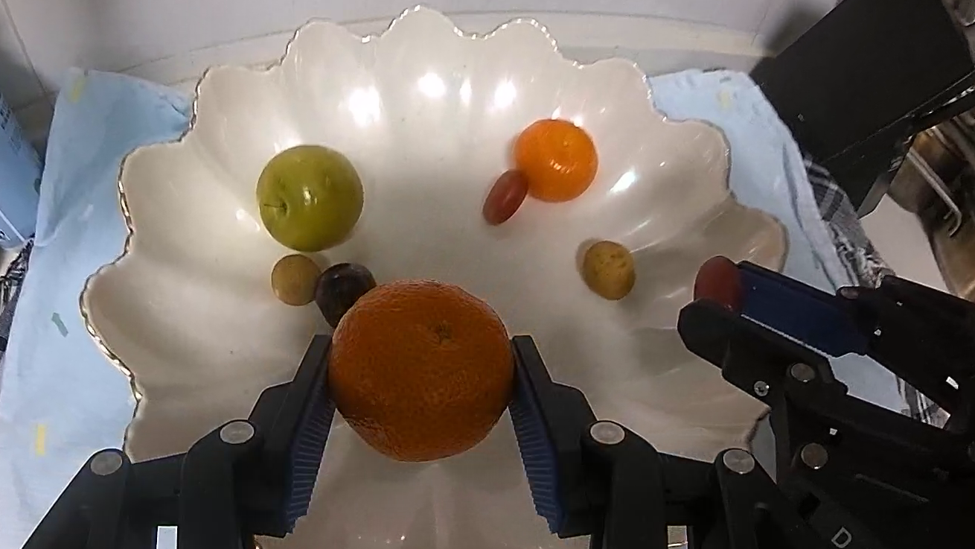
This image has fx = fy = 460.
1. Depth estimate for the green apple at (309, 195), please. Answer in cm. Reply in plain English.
The distance between the lens and the green apple at (309, 195) is 18.6 centimeters.
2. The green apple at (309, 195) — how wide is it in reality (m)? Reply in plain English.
The physical width of the green apple at (309, 195) comes out to 0.047 meters.
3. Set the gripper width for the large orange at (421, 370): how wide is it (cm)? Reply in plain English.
The real-world width of the large orange at (421, 370) is close to 4.3 centimeters.
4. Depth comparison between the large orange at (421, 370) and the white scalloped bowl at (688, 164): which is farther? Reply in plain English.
From the camera's viewpoint, the farther of the large orange at (421, 370) and the white scalloped bowl at (688, 164) is the white scalloped bowl.
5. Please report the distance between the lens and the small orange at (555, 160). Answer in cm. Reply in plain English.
The small orange at (555, 160) has a depth from the camera of 21.8 centimeters.
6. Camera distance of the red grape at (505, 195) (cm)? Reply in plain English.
The red grape at (505, 195) is at a depth of 22.0 centimeters.
